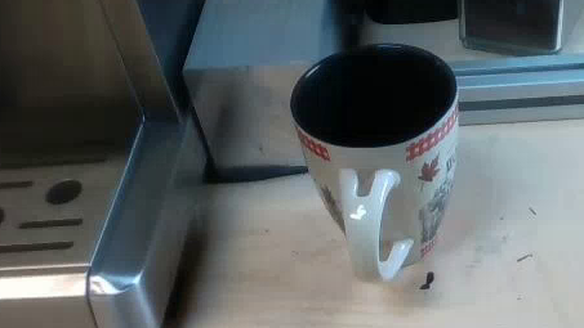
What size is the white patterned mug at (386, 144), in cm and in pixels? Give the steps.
Real span ≈ 11.6 cm
Endpoints: (360, 48), (419, 259)
Span in the image = √((419 − 360)² + (259 − 48)²) = 219 px
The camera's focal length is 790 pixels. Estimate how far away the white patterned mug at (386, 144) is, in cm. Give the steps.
Depth = focal length × real span / span in the image = 790 × 11.6 / 219 = 41.8 cm
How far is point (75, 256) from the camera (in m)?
0.39
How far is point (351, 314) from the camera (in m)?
0.43
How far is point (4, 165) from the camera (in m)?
0.45
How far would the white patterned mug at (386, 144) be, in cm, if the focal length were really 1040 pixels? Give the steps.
Depth = focal length × real span / span in the image = 1040 × 11.6 / 219 = 55.1 cm
